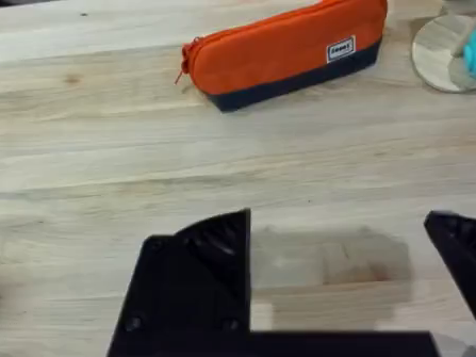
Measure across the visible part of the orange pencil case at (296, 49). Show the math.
True span ~ 22.8 cm
Endpoints: (193, 80), (383, 24)
Span in pixels = sqrt((383 - 193)**2 + (80 - 24)**2) = 198 px
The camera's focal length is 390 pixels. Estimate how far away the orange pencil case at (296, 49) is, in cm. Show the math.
Distance from the camera = focal length * true span / span in pixels = 390 * 22.8 / 198 = 44.9 cm
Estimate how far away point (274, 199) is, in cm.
46.4
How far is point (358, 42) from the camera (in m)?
0.450
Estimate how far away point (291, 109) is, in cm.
48.9
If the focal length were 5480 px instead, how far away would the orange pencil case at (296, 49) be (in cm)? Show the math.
Distance from the camera = focal length * true span / span in pixels = 5480 * 22.8 / 198 = 631.0 cm
